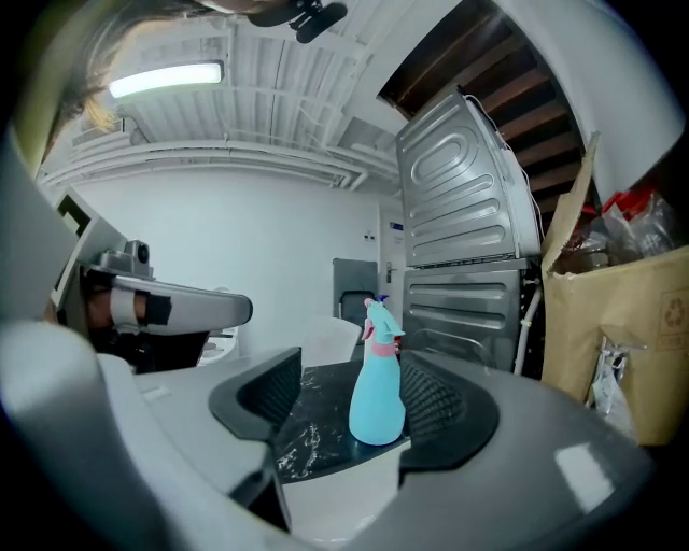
Okay, the spot at column 413, row 337 versus the spot at column 475, row 170: which one's closer to the camera?
Answer: spot at column 475, row 170
In this photo, does the spray bottle lie less than 0.09 m from the point the shot was taken from?
Answer: No.
Please estimate how far the spot at column 339, row 189 lies from the spot at column 313, row 307. Report lengths in m.
Answer: 1.7
